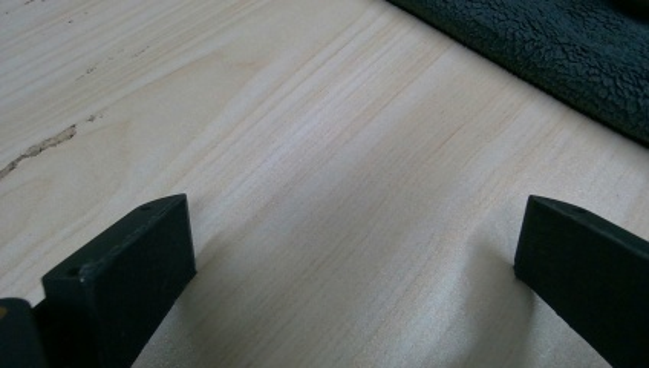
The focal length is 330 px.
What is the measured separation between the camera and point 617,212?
105mm

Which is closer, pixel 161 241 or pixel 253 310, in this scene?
pixel 161 241

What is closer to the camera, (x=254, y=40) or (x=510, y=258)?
(x=510, y=258)

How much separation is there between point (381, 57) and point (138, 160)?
0.327 ft

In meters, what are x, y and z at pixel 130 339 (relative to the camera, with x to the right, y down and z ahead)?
(-0.036, 0.029, 0.062)

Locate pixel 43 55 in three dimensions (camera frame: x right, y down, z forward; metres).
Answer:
(-0.116, -0.053, 0.136)

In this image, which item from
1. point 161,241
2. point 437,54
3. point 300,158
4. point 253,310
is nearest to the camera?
point 161,241

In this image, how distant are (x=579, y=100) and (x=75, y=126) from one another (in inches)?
7.23

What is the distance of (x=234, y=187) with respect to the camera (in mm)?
109

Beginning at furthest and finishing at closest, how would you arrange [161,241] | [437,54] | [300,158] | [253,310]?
[437,54], [300,158], [253,310], [161,241]

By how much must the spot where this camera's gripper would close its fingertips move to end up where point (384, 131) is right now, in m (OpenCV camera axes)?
(0.012, -0.026, 0.005)

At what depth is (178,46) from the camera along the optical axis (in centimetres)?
13.8

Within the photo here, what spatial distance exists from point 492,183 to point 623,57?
71 mm

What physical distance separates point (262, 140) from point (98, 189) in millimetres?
56

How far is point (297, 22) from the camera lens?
5.70 inches

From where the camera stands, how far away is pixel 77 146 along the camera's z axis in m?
0.12

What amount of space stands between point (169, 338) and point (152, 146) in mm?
64

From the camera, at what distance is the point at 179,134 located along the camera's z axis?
11.8cm

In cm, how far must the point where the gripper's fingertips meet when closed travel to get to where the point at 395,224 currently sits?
1.7

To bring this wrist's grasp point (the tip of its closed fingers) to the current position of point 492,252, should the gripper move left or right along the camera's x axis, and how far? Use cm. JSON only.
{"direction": "right", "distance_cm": 4.1}

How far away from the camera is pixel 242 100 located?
0.410 feet

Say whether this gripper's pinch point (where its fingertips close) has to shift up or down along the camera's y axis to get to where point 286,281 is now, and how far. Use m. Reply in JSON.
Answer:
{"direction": "down", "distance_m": 0.020}

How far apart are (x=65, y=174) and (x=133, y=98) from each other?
36 mm

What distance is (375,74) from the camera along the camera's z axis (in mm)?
131

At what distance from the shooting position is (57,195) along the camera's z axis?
0.11 meters

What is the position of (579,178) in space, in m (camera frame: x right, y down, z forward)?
(0.085, -0.002, 0.110)

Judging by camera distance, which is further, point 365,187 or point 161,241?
point 365,187
